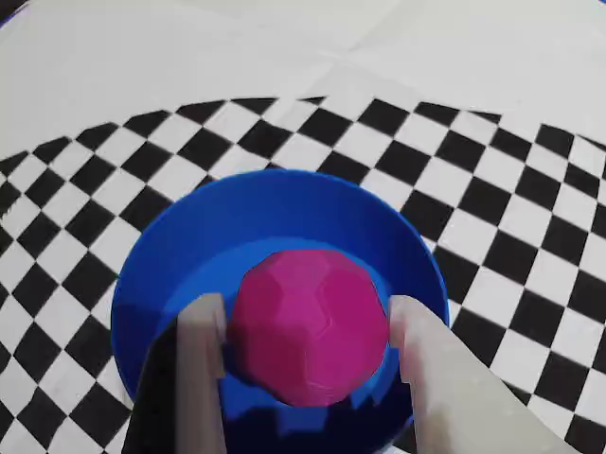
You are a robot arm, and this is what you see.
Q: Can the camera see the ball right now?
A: yes
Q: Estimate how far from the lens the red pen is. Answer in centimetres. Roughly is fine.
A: can't see any red pen
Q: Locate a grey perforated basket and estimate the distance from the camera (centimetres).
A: grey perforated basket not found
